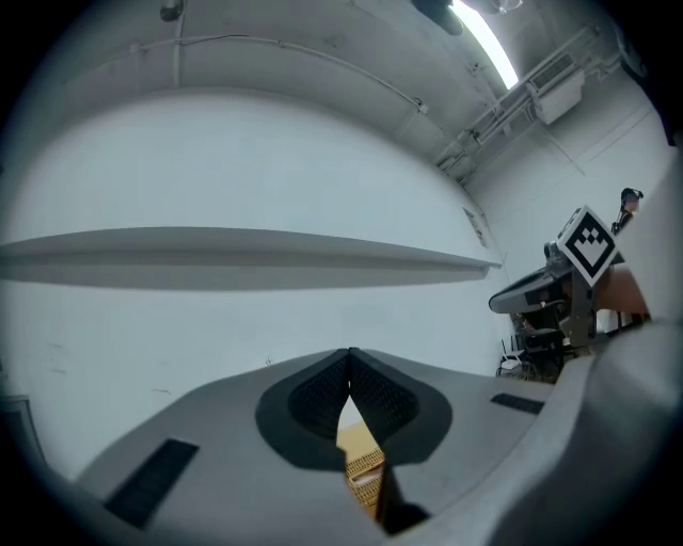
Of the point at x=410, y=145 and the point at x=254, y=161, which is a longer way from the camera?

the point at x=410, y=145

distance from camera to the point at x=428, y=242?

894mm

Is the point at x=432, y=363 nearer to the camera than the point at x=440, y=166, or the other way round?

the point at x=432, y=363

How much distance separates the camera from the point at x=258, y=133?

635mm

I need the actual distance from the point at x=435, y=340 to the point at x=410, y=145, not the on-screen one.

2265mm

Checking: how far is the point at x=435, y=340 from my camera right now?

850mm

The point at x=432, y=363 is how far from the point at x=254, y=161?

1348mm

